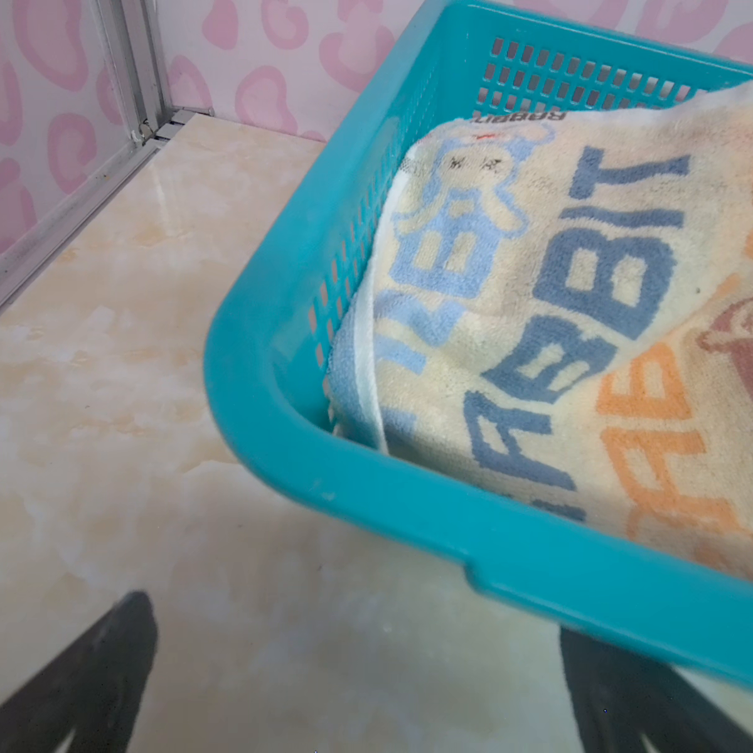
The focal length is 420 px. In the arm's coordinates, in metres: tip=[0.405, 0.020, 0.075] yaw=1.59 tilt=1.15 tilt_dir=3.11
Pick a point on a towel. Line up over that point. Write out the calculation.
Towel: at (613, 343)
Going straight down, the gripper lands at: (326, 665)
Offset right in the image ≈ 0.107 m
Offset up in the image ≈ 0.094 m
Image right, in the arm's axes = (cos(yaw), sin(yaw)) = (cos(1.59), sin(1.59)) = (-0.019, 1.000)
Image up, in the arm's axes = (-sin(yaw), cos(yaw)) = (-1.000, -0.019)
Move = offset right × image right + offset up × image up = 0.107 × (-0.019, 1.000) + 0.094 × (-1.000, -0.019) = (-0.096, 0.105) m
New position = tip + move = (0.405, 0.020) + (-0.096, 0.105) = (0.309, 0.125) m
Distance to move = √((-0.096)² + 0.105²) = 0.142 m
Lined up before the move (within 0.02 m)? 0.142 ≥ 0.02, so no
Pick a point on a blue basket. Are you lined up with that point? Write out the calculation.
Blue basket: at (475, 58)
Going straight down, the gripper lands at: (326, 665)
Offset right in the image ≈ 0.093 m
Offset up in the image ≈ 0.344 m
Image right, in the arm's axes = (cos(yaw), sin(yaw)) = (cos(1.59), sin(1.59)) = (-0.019, 1.000)
Image up, in the arm's axes = (-sin(yaw), cos(yaw)) = (-1.000, -0.019)
Move = offset right × image right + offset up × image up = 0.093 × (-0.019, 1.000) + 0.344 × (-1.000, -0.019) = (-0.346, 0.086) m
New position = tip + move = (0.405, 0.020) + (-0.346, 0.086) = (0.059, 0.106) m
Distance to move = √((-0.346)² + 0.086²) = 0.357 m
Lined up (within 0.02 m)? 0.357 ≥ 0.02, so no
